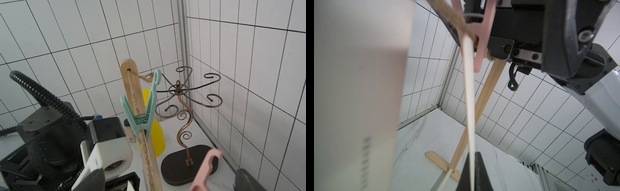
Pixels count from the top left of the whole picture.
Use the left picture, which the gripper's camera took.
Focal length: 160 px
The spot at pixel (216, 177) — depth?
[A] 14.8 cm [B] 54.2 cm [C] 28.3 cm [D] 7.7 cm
B
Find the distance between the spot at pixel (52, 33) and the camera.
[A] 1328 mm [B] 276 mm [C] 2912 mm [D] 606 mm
D
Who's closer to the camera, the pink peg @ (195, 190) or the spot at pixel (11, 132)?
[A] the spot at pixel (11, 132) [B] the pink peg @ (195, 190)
B
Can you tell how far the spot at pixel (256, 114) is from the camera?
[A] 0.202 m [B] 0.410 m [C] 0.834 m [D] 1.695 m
B
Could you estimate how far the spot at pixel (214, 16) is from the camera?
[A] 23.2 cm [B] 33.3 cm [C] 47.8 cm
C
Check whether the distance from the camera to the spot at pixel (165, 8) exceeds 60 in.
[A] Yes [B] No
B
